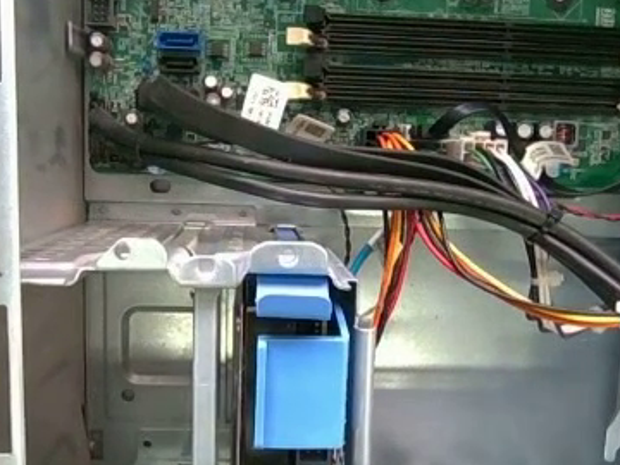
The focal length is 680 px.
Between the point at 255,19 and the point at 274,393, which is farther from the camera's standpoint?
the point at 255,19

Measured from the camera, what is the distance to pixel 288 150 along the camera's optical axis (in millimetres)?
218

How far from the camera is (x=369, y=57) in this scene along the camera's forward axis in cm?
28.2

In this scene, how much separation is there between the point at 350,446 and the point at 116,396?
17.1 centimetres

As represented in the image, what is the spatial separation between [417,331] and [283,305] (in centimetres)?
18.3

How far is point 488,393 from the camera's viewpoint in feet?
1.07

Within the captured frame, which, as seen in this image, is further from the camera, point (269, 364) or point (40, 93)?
point (40, 93)

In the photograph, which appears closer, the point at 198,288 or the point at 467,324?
the point at 198,288

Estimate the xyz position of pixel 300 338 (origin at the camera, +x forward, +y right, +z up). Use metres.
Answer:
(0.153, -0.002, -0.024)

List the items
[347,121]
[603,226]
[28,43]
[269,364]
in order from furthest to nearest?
[603,226] > [347,121] > [28,43] > [269,364]

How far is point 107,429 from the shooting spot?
0.31 meters

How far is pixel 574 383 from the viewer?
329 millimetres

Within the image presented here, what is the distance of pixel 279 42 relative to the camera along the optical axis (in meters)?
0.28

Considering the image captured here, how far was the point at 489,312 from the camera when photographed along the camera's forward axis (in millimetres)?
322

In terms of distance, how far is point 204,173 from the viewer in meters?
0.22

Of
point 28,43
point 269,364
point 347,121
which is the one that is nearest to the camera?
point 269,364

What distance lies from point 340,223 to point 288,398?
5.96 inches

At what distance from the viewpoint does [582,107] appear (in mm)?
292

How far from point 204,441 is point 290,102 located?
159 mm

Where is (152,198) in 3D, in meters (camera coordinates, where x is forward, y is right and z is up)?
(0.292, -0.068, 0.014)

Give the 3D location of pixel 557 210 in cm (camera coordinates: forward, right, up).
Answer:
(23.5, 8.4, 0.7)

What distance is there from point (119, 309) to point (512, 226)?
17.2 centimetres
